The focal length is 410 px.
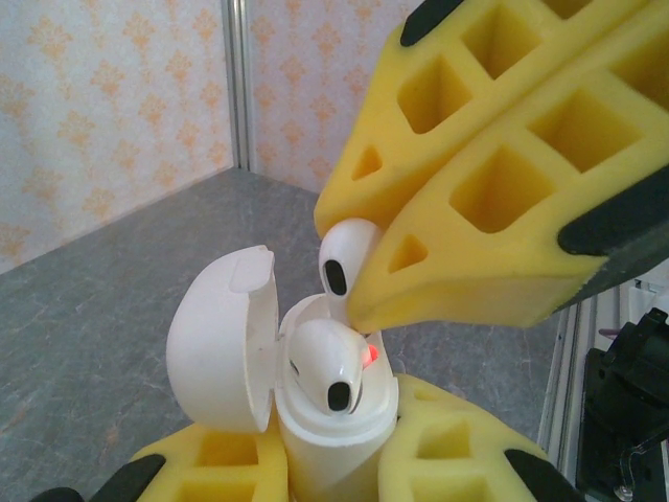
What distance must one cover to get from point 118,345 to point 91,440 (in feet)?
0.40

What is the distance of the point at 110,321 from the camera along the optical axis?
1.690 feet

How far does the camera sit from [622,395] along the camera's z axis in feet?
1.31

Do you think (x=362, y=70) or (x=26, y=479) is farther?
(x=362, y=70)

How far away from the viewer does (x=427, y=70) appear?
2.65 inches

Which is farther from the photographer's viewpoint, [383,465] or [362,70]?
[362,70]

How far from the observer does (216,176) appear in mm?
887

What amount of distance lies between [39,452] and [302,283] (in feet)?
1.14

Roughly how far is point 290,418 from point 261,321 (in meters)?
0.02

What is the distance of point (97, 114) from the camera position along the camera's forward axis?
2.109 ft

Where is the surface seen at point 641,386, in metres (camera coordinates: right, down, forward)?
(0.276, 0.119, 0.360)

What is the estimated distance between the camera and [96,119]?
645 mm

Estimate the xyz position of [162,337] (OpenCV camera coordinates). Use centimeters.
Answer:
(-20.4, 10.4, 50.0)

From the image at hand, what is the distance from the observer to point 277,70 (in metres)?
0.82

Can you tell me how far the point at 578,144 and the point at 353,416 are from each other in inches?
2.01

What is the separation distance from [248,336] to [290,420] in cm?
1.5

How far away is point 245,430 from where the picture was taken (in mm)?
60

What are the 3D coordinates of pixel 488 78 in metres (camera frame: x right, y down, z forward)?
(0.024, -0.026, 0.060)

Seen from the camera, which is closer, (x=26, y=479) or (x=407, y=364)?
(x=26, y=479)

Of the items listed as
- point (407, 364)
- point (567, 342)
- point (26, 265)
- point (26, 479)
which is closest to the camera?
point (26, 479)

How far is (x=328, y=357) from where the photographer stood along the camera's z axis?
0.06m

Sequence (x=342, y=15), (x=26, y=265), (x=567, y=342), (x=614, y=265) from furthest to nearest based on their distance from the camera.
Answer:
(x=342, y=15)
(x=26, y=265)
(x=567, y=342)
(x=614, y=265)

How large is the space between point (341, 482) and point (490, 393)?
17.75 inches
